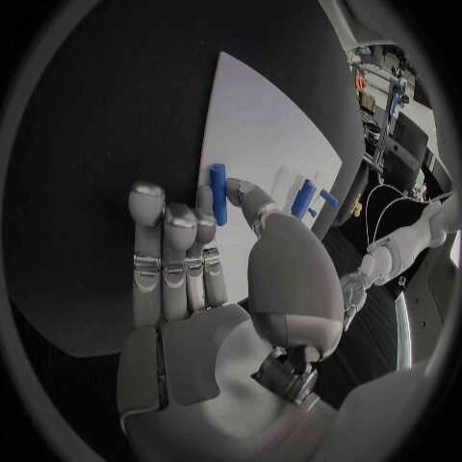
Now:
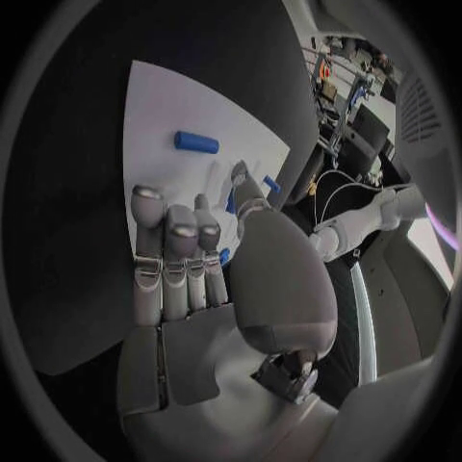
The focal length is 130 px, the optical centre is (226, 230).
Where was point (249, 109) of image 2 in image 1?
[310, 117]
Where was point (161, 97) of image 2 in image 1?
[239, 92]
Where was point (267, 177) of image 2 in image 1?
[323, 190]
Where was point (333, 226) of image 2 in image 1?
[386, 245]
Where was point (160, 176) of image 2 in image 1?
[232, 173]
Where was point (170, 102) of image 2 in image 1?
[248, 99]
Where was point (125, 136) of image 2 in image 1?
[204, 122]
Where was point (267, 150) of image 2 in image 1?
[323, 161]
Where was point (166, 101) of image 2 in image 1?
[243, 97]
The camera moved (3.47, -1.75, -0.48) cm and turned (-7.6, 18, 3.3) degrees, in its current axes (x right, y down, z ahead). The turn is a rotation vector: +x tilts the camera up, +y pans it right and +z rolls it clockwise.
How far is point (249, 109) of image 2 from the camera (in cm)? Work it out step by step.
Same point in image 1: (310, 117)
Lens distortion: too large to triangulate
Depth by eye: about 15.1 cm
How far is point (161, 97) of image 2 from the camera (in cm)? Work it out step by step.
Same point in image 1: (239, 92)
Lens distortion: too large to triangulate
Depth by eye: about 7.8 cm
